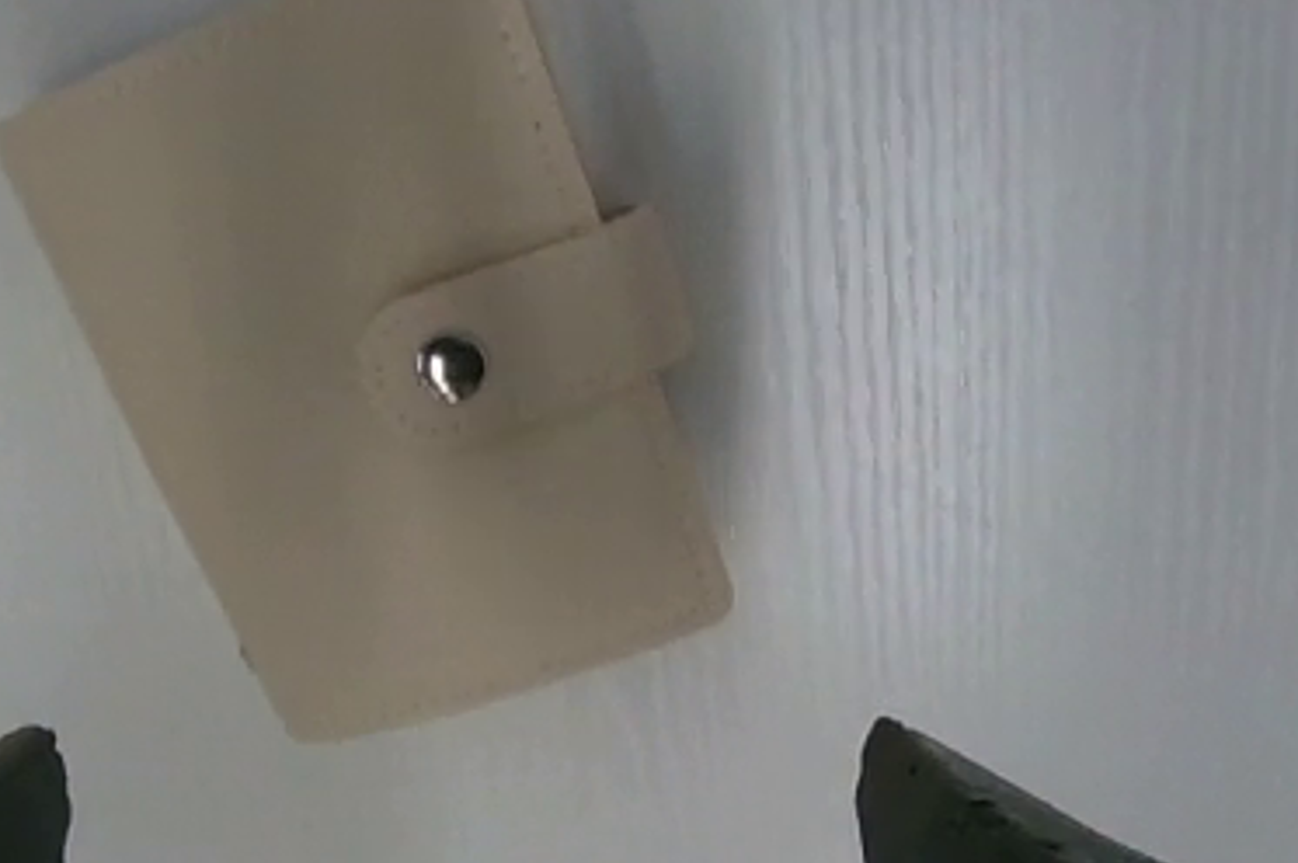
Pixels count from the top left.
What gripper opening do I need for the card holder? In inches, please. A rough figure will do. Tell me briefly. About 3 inches, judging by the image.
